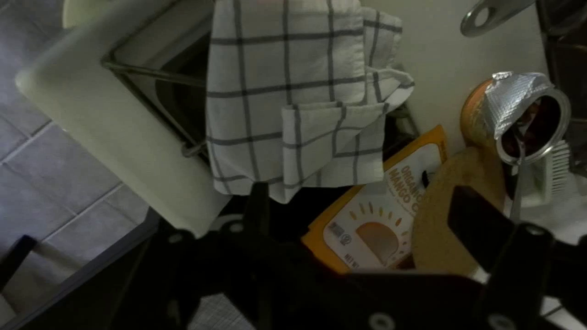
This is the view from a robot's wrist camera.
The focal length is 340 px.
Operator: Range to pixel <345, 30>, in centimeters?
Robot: 27 centimeters.
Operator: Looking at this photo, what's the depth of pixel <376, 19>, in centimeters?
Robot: 28 centimeters.
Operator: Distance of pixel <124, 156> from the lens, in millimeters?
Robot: 335 millimeters.
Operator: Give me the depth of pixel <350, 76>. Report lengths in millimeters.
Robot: 282 millimeters.
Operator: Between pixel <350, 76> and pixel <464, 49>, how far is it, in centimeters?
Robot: 16 centimeters.
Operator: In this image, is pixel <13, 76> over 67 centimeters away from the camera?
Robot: Yes.
